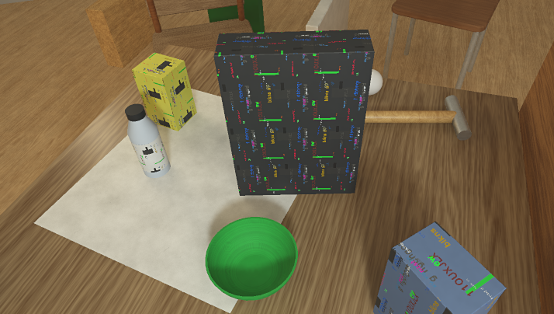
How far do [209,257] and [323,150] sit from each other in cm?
23.3

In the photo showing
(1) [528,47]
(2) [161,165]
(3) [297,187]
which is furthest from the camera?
(1) [528,47]

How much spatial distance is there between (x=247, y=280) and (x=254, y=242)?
0.06 m

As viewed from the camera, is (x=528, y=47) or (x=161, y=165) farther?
(x=528, y=47)

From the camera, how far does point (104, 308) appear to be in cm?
57.6

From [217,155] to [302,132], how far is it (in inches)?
9.50

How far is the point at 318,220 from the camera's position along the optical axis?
662 mm

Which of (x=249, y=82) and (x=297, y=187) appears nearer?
(x=249, y=82)

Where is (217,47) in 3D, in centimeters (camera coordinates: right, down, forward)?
(-7.6, -14.1, 52.3)

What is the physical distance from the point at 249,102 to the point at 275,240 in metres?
0.21

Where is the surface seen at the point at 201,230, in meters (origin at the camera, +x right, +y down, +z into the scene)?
(-0.124, 0.120, 0.660)

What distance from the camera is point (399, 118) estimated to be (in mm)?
802

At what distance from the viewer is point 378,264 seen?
60.0 cm

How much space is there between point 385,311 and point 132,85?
29.59 inches

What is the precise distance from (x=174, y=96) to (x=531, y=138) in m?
0.70

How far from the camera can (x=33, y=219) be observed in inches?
27.37

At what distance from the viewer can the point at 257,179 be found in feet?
2.21

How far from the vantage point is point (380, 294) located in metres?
0.50

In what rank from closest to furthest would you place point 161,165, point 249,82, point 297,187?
point 249,82 < point 297,187 < point 161,165

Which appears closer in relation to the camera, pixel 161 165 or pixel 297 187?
pixel 297 187

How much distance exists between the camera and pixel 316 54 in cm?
50.4

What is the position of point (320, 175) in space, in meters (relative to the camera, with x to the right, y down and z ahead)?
(0.071, 0.030, 0.664)

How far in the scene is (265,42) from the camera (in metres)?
0.53
